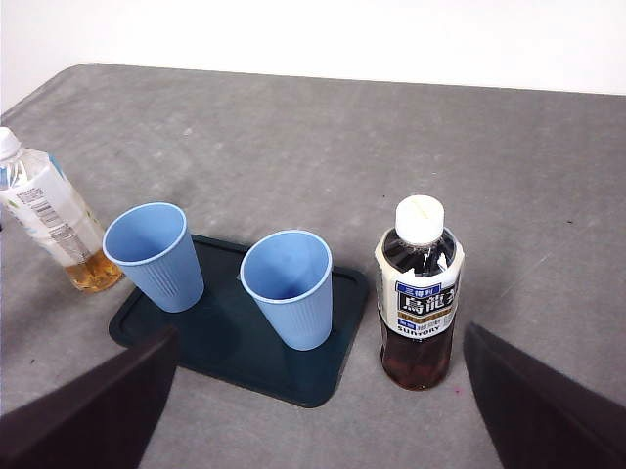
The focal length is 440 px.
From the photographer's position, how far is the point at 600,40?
0.632 m

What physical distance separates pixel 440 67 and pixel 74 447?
0.769 meters

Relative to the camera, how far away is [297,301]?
36.7cm

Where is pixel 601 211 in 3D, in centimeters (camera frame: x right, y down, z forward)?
(33.4, -2.6, 52.8)

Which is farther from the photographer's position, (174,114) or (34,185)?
(174,114)

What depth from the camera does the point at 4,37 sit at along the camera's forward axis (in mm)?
992

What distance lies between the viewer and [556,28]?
0.641 m

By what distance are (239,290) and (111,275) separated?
16.0cm

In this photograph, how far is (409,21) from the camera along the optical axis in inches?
27.52

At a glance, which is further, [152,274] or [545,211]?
[545,211]

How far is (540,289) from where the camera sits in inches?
18.46

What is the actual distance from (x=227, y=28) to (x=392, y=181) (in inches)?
17.87

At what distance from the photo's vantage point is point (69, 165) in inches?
28.33

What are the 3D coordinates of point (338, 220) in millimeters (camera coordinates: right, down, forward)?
(23, -17, 571)

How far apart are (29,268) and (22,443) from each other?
608 millimetres

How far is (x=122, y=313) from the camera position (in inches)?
19.82

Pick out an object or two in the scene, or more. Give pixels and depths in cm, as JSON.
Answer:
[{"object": "dark tea bottle", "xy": [418, 294], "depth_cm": 29.9}, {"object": "tray", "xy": [234, 341], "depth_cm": 46.4}]

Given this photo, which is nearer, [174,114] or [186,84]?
[174,114]
